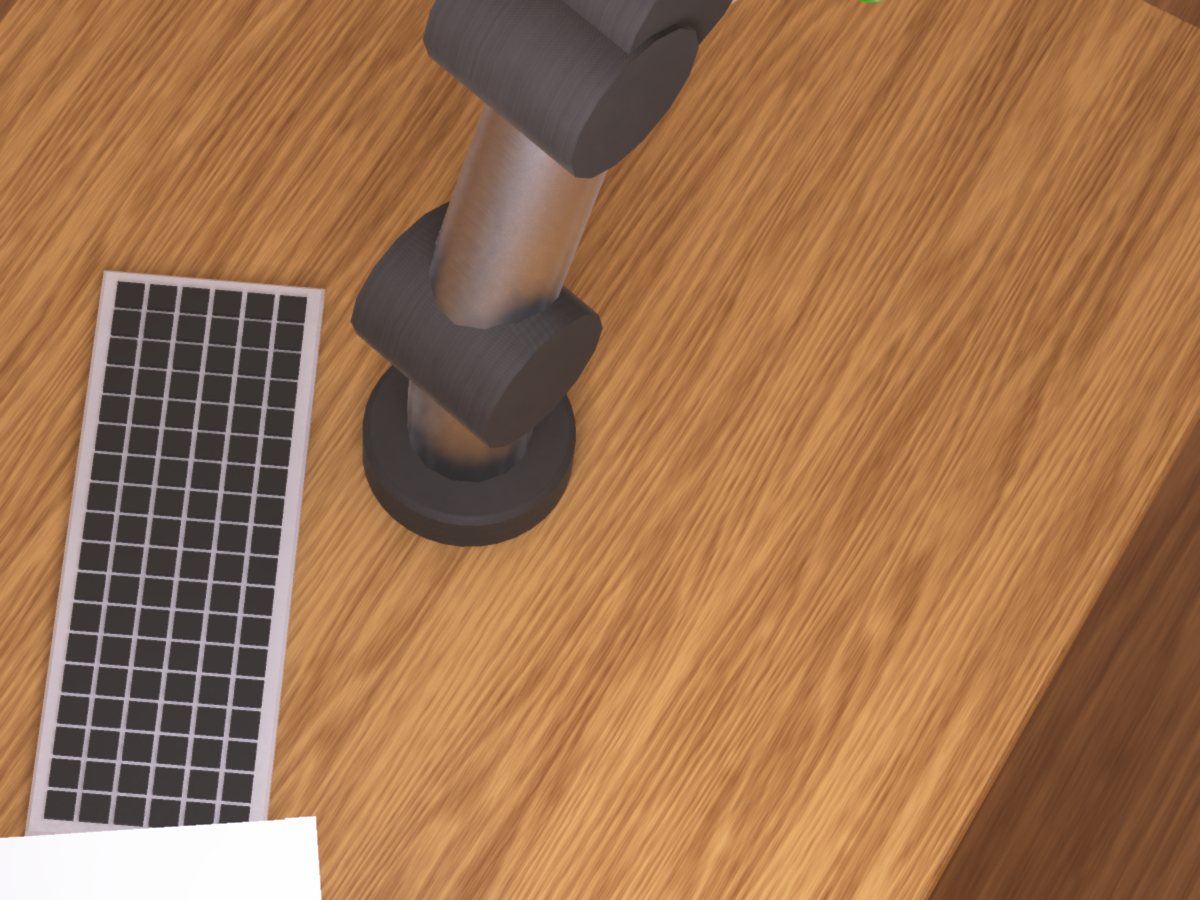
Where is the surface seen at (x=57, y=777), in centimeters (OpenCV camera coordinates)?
(-29.7, 17.9, 217.8)

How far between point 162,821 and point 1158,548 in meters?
1.189

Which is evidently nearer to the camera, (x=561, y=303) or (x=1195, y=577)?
(x=561, y=303)

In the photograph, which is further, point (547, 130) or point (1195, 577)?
point (1195, 577)

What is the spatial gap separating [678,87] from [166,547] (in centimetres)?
44.7

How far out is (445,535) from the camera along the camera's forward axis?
226.4 cm

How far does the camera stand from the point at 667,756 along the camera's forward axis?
2225mm

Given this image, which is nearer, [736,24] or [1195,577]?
[736,24]

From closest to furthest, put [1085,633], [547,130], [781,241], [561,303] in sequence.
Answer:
1. [547,130]
2. [561,303]
3. [781,241]
4. [1085,633]

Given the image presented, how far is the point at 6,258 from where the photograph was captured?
2348 mm

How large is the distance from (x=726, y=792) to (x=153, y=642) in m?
0.330

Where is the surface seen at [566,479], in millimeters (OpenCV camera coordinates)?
(-19, 17, 2281)

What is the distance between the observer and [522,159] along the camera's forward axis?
2030 millimetres

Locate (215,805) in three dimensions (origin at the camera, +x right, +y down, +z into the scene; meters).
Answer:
(-0.211, 0.195, 2.178)

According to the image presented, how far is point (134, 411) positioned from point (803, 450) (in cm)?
38.9

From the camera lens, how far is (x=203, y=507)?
226.1 centimetres

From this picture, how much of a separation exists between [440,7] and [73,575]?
1.500 ft

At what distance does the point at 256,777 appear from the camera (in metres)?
2.189

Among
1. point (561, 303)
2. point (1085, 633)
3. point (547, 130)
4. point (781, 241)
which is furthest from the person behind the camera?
point (1085, 633)

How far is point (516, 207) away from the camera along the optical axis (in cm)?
205.4

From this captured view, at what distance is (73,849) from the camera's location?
186.3 cm

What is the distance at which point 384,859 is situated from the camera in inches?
86.06

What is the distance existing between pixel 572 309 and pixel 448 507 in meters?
0.173
